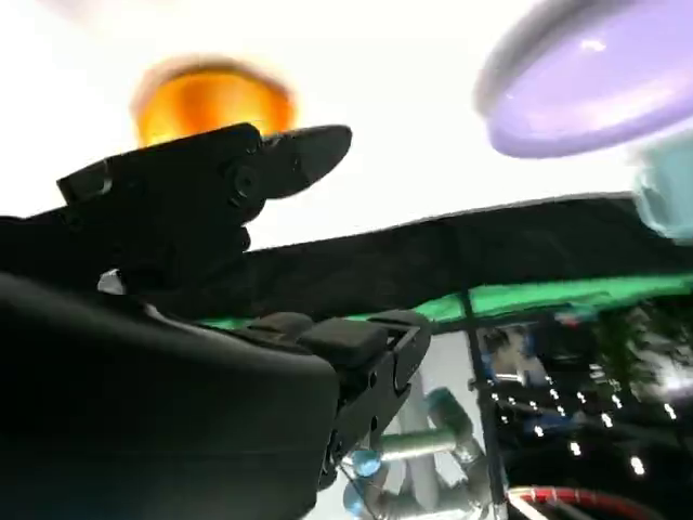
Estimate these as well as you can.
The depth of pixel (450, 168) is 43.2 cm.
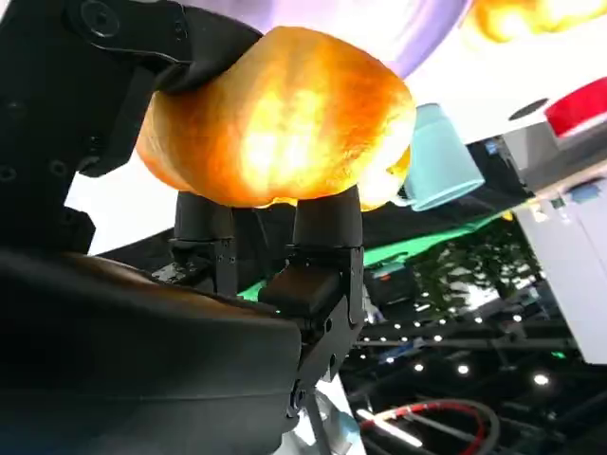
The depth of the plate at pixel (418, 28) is 22.3 cm.
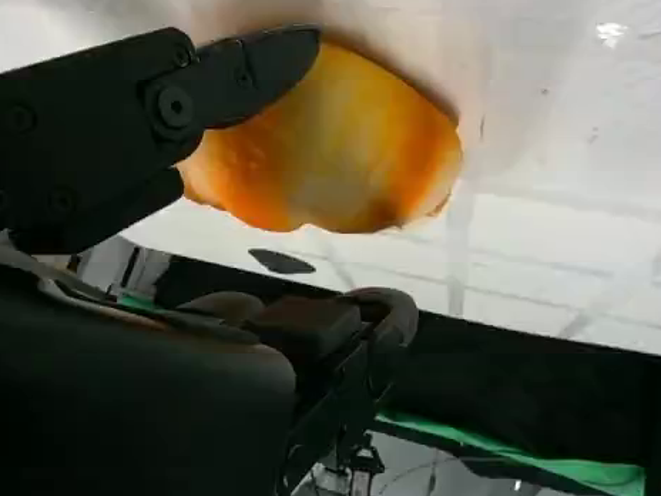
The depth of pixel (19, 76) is 7.0 cm.
